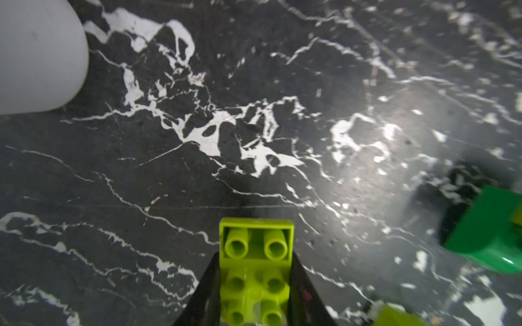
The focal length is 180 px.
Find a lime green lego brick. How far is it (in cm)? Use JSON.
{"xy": [256, 242], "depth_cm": 8.3}
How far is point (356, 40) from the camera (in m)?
0.104
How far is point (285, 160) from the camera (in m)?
0.115
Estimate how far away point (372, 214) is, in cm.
12.2
